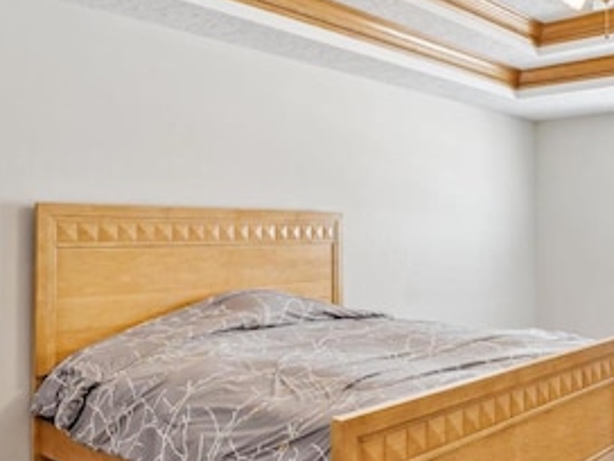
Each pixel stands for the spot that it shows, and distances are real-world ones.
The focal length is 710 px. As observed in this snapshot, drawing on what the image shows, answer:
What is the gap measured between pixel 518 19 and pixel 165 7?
2.34m

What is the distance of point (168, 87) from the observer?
13.1 feet

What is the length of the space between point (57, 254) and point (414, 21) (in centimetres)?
238

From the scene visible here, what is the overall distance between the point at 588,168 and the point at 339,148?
276cm

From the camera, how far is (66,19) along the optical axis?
3.62m

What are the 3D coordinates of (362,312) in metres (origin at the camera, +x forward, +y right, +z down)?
(4.10, 0.34, 0.48)

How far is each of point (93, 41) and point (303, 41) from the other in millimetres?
1140

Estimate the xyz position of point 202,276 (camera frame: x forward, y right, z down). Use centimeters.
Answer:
(399, -55, 25)

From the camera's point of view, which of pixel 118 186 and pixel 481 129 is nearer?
pixel 118 186

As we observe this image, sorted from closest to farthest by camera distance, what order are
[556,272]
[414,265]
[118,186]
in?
[118,186] < [414,265] < [556,272]

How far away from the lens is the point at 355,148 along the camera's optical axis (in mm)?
4983

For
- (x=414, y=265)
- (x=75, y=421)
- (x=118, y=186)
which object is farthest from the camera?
(x=414, y=265)

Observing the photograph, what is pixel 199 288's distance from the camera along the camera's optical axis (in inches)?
156

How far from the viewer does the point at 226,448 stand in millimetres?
2313

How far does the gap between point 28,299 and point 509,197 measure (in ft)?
14.2

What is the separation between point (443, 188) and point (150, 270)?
108 inches

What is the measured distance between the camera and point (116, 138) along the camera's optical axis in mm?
3775

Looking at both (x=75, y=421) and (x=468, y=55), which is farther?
(x=468, y=55)

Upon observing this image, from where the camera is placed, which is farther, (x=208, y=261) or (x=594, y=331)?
(x=594, y=331)

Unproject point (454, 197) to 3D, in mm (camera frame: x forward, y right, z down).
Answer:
(5774, 1248, -275)

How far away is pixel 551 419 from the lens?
275cm

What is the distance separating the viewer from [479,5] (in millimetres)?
4281

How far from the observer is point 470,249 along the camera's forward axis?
19.5 feet
